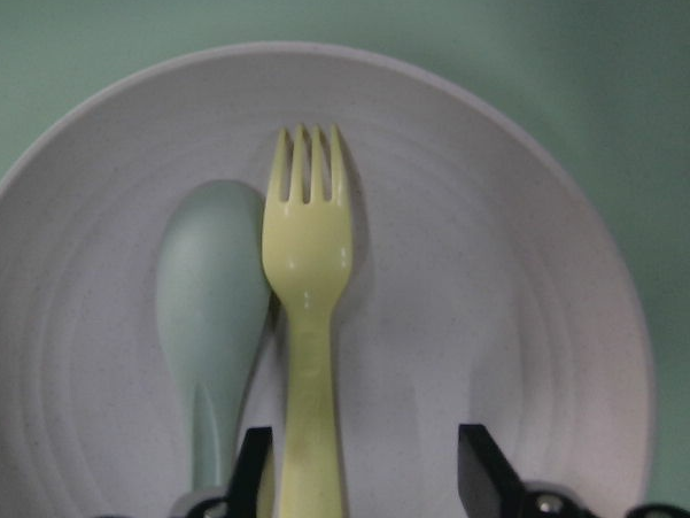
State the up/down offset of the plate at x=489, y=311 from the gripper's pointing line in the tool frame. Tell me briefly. Around 43 millimeters up, I think.
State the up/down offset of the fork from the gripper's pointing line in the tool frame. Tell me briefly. Around 66 millimeters up, I think.
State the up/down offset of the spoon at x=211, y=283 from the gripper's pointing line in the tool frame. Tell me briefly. Around 52 millimeters up, I think.
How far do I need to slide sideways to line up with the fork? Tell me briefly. Around 17 millimeters left.
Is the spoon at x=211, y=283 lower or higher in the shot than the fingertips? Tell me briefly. The spoon at x=211, y=283 is higher in the shot.
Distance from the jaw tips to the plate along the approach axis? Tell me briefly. The plate is 5 millimeters ahead.
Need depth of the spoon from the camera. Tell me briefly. 152 millimeters or so.
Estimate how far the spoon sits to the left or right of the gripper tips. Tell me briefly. Estimate: 44 millimeters left.
